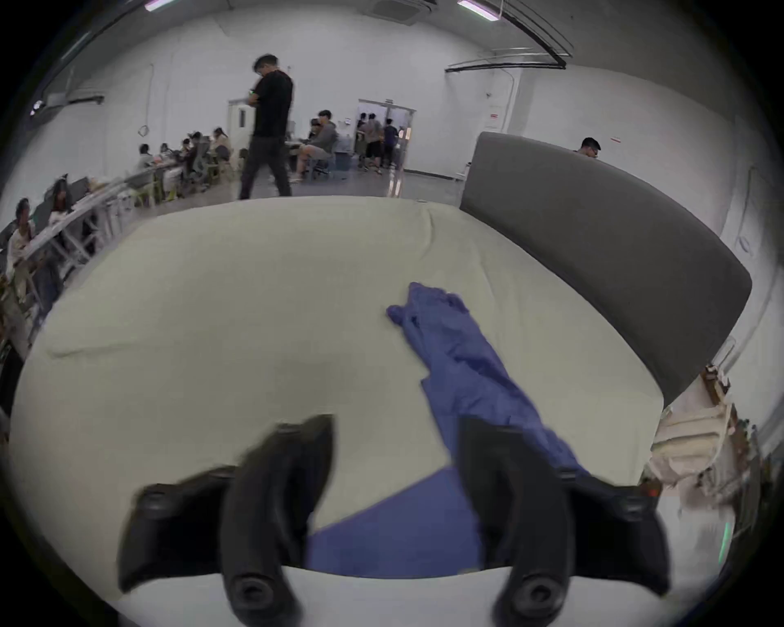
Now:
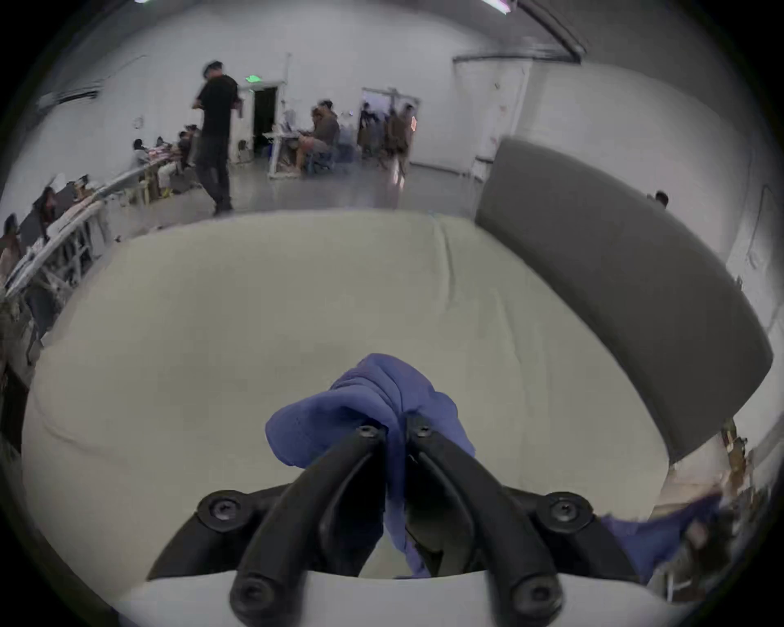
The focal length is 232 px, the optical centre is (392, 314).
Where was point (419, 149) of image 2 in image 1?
[413, 156]
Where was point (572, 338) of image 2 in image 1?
[548, 287]
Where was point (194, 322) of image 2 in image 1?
[217, 259]
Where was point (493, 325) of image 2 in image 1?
[469, 268]
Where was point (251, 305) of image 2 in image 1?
[266, 248]
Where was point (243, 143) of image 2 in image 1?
[244, 152]
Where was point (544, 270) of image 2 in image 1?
[521, 240]
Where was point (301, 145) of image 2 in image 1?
[302, 152]
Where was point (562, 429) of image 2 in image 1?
[540, 343]
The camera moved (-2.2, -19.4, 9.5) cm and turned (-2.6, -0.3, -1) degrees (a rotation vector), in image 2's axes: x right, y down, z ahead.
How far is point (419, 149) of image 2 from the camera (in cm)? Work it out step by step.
In image 1: (413, 156)
Lens distortion: too large to triangulate
Depth by eye ~ 590.5 cm
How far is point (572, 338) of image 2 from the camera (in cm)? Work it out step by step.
In image 1: (548, 287)
Lens distortion: too large to triangulate
Depth by eye ~ 59.4 cm
